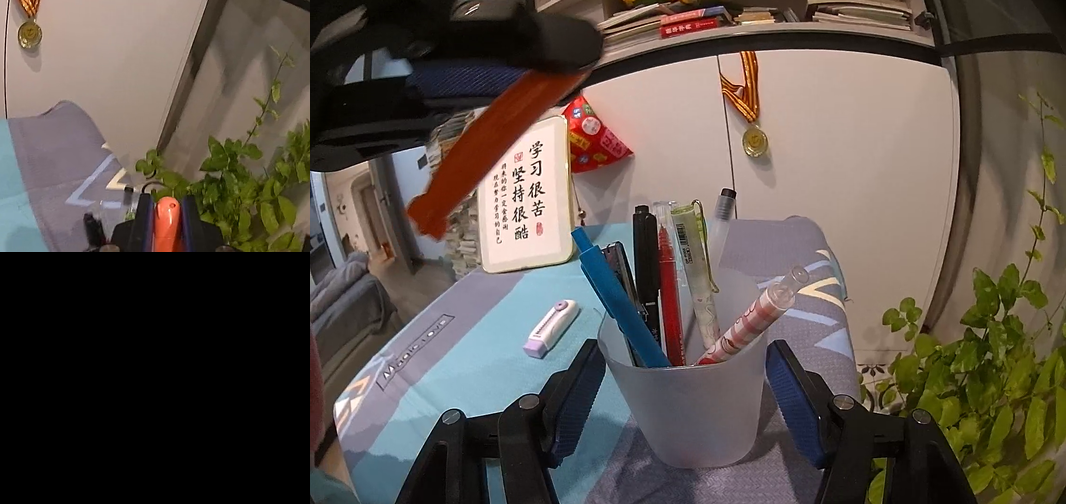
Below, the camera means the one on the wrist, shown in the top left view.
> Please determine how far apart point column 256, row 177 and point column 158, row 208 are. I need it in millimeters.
648
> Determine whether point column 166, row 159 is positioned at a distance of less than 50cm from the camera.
no
